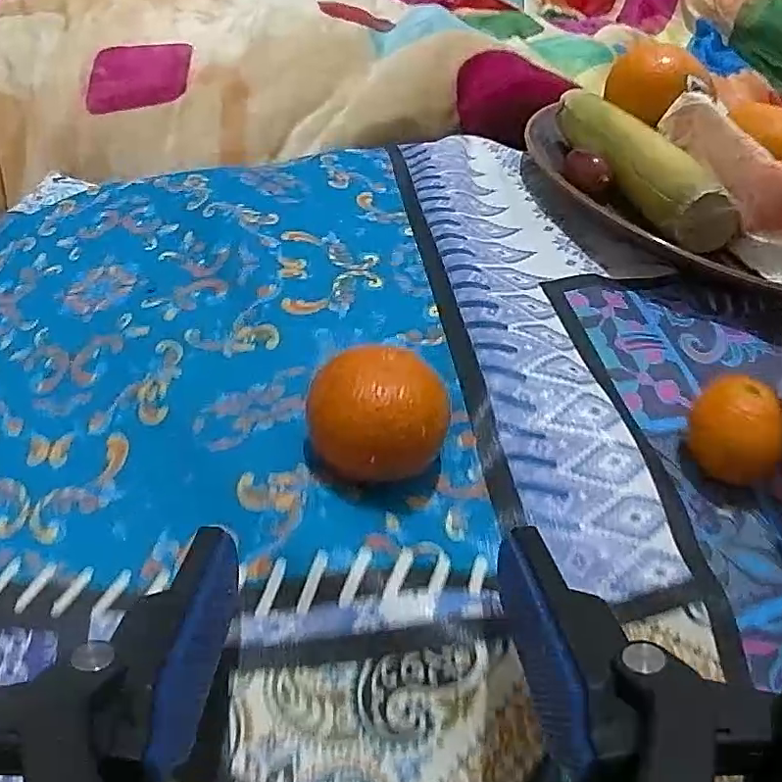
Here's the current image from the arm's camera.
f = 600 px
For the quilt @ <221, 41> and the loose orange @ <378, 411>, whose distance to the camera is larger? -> The quilt
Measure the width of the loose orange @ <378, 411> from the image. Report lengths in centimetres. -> Approximately 3.5 cm
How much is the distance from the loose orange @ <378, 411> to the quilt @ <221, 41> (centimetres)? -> Approximately 45.8 cm
